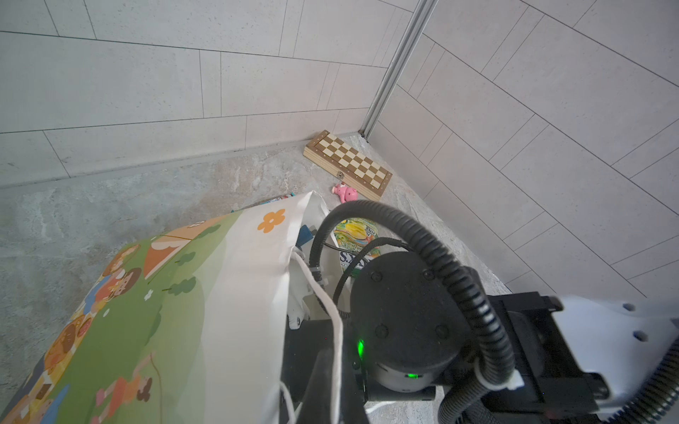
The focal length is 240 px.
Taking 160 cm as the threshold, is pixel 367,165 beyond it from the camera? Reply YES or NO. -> NO
